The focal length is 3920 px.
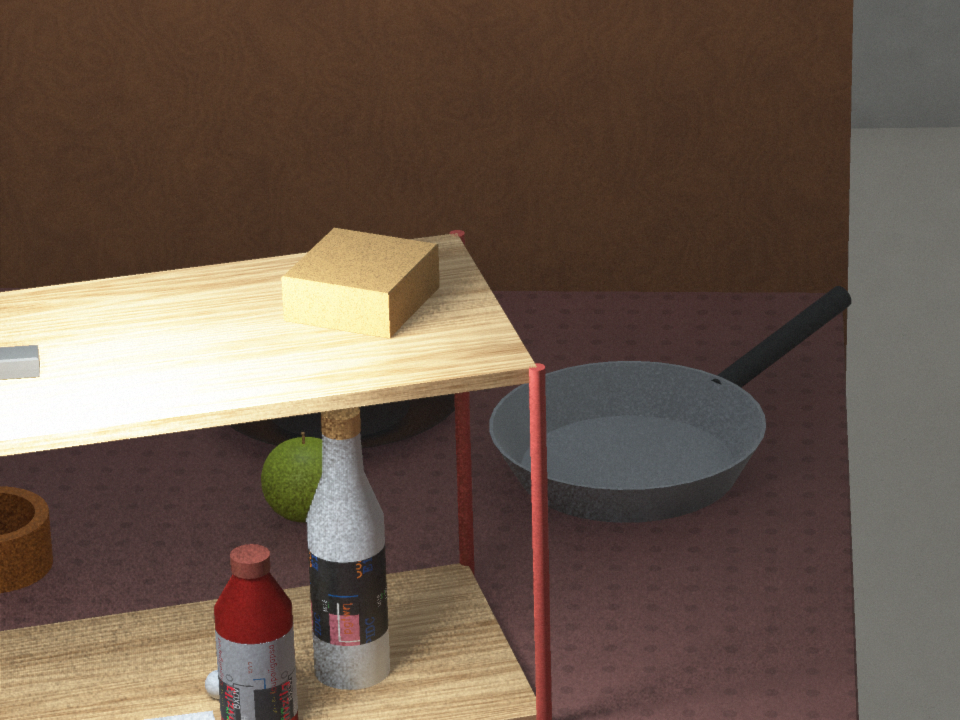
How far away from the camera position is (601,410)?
3.492 metres

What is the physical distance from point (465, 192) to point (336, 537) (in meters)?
0.937

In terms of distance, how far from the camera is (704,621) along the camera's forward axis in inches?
125.08

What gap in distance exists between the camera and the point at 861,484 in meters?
5.284

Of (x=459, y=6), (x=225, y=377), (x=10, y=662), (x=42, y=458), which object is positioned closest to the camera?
(x=225, y=377)

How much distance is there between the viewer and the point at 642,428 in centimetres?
347.0

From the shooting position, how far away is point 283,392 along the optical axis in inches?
113.10

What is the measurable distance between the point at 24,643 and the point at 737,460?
0.658m

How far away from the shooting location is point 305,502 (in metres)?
3.303

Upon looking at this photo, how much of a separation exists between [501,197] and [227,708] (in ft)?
3.328

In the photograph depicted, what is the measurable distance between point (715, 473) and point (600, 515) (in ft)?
0.342

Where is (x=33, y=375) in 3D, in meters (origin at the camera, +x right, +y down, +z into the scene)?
(-0.331, 0.011, 2.902)

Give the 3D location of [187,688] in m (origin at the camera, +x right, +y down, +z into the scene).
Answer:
(-0.230, 0.258, 3.081)

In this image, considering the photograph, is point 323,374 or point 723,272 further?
point 723,272

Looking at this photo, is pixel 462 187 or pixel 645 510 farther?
pixel 462 187

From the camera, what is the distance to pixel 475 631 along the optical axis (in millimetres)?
3148

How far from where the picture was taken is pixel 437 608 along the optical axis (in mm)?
3182
